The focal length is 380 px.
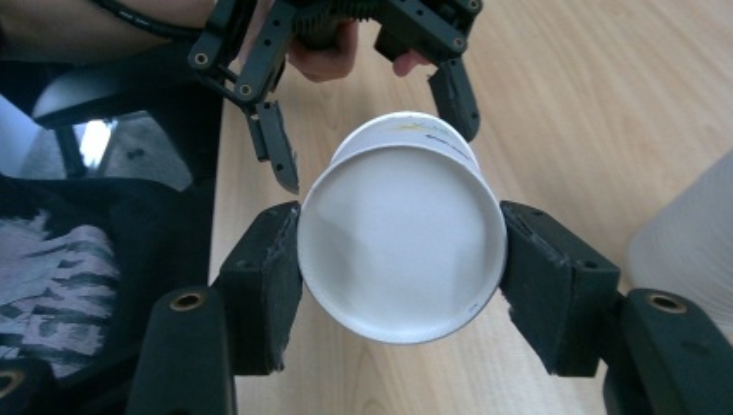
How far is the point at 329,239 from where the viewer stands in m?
0.09

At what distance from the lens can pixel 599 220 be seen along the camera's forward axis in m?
0.26

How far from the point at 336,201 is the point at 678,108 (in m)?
0.34

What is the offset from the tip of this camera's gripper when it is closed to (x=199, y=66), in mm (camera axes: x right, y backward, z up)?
(-82, -53, 69)

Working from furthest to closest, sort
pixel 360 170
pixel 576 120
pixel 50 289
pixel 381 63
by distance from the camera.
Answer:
pixel 381 63 → pixel 576 120 → pixel 50 289 → pixel 360 170

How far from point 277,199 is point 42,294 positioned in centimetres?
17.3

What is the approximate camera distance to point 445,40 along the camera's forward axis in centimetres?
17.9

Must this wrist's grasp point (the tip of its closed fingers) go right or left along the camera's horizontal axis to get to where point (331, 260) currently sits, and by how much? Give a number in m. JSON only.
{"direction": "left", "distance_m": 0.017}

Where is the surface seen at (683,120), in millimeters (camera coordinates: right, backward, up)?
(251, -294, 69)

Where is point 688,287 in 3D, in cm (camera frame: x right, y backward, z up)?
(16.9, -19.5, -4.2)

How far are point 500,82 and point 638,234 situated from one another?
17.2 cm

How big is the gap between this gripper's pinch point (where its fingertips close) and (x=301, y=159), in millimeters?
211

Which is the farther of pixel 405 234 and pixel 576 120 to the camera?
pixel 576 120

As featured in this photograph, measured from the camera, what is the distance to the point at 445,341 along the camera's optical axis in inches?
8.80

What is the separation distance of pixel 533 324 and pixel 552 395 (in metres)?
0.16

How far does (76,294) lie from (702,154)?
0.47 meters

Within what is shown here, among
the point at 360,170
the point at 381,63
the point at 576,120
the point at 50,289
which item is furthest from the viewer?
the point at 381,63

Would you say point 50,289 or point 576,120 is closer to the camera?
point 50,289

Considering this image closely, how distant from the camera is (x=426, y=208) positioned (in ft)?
0.29

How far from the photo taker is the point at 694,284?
0.19m

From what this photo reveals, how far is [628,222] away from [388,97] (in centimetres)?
21.0

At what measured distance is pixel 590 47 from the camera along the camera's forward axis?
349 mm

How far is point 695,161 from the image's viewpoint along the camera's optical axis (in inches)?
10.75

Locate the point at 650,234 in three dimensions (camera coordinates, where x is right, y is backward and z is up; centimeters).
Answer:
(16.7, -21.8, -1.6)

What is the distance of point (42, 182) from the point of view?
1.128ft

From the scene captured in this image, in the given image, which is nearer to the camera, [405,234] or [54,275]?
[405,234]

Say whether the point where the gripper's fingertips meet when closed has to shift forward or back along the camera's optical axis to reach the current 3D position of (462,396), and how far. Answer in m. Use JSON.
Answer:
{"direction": "forward", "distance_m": 0.095}
